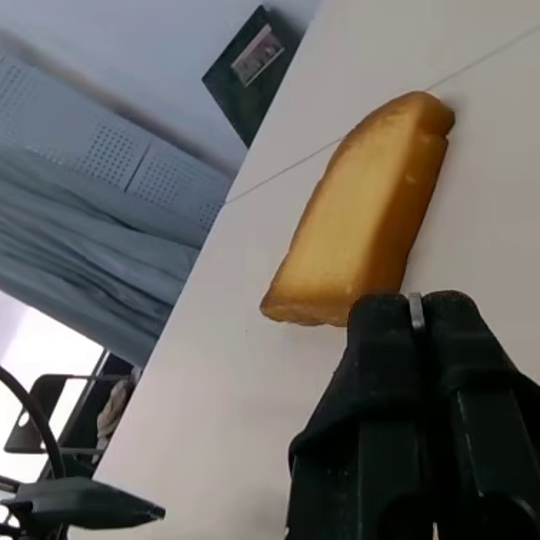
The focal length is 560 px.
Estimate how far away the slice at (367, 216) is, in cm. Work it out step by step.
Actual span ≈ 13.9 cm
Opposite edges: (317, 324), (425, 93)
Span in the image = √((425 − 317)² + (324 − 93)²) = 255 px
Distance = focal length × actual span ÷ span in the image = 560 × 13.9 ÷ 255 = 30.5 cm
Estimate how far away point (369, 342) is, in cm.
8.0
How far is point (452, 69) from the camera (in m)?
0.34
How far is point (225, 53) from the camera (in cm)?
109.0
